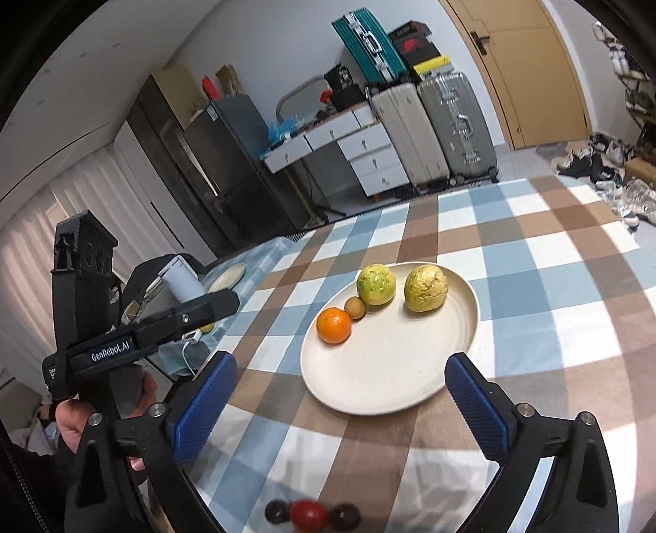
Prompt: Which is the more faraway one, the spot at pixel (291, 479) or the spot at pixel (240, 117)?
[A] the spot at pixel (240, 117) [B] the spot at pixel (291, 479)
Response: A

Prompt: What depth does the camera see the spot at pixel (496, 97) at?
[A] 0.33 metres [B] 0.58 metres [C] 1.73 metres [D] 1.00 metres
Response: C

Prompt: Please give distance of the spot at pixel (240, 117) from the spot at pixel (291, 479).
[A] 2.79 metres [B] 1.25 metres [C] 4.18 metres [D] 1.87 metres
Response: A

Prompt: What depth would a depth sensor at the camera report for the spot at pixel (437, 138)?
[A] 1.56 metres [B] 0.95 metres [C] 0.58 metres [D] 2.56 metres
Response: A

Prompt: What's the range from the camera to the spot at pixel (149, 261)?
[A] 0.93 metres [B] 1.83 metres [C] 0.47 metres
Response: B

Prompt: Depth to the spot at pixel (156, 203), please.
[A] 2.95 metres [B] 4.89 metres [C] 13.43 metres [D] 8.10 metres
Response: A

